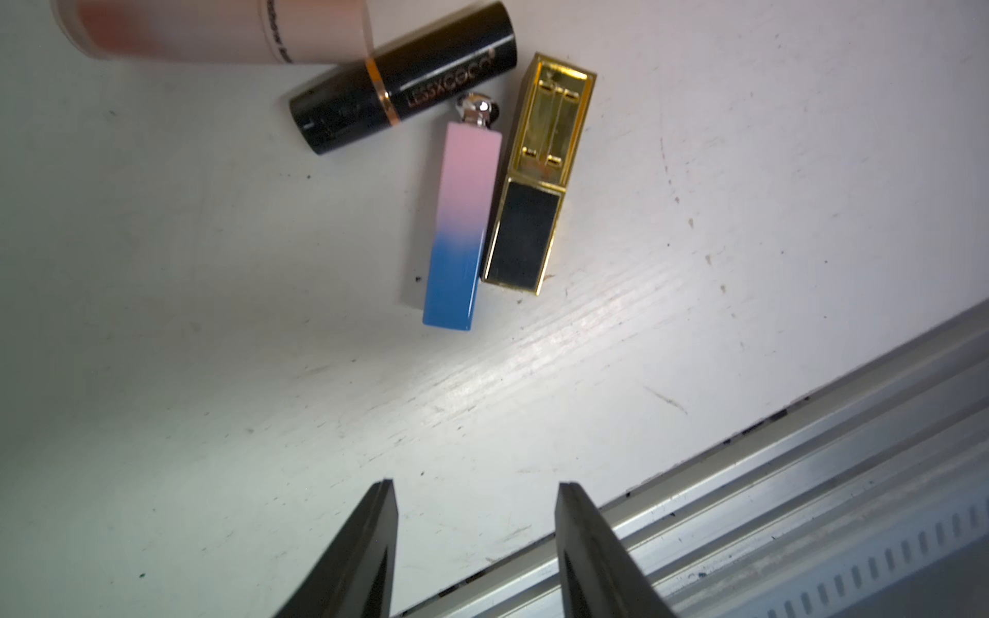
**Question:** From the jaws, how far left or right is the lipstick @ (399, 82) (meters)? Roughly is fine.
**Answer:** left by 0.03m

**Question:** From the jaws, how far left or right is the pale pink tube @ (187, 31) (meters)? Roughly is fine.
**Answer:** left by 0.10m

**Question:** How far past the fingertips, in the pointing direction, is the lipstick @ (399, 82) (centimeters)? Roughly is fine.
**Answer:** 7cm

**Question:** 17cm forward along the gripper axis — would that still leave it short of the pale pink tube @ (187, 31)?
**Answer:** no

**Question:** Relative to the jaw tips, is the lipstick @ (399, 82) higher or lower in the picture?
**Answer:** higher

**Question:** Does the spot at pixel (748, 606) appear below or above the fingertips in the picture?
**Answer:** below

